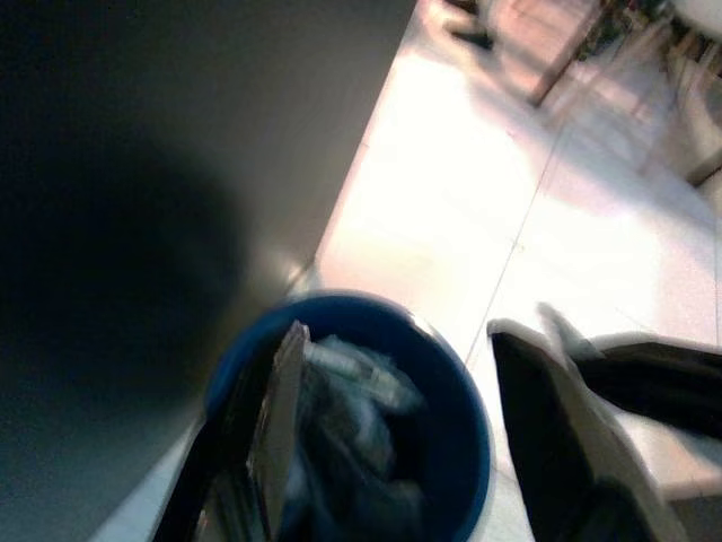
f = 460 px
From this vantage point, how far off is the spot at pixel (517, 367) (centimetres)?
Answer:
9.4 cm
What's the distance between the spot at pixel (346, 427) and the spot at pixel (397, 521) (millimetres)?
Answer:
101 mm
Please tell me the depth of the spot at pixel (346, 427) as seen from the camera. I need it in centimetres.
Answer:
48.5 cm
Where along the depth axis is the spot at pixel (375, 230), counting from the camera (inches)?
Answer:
37.0 in
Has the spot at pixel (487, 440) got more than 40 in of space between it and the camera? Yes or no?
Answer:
no
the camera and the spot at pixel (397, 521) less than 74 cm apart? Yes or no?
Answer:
yes
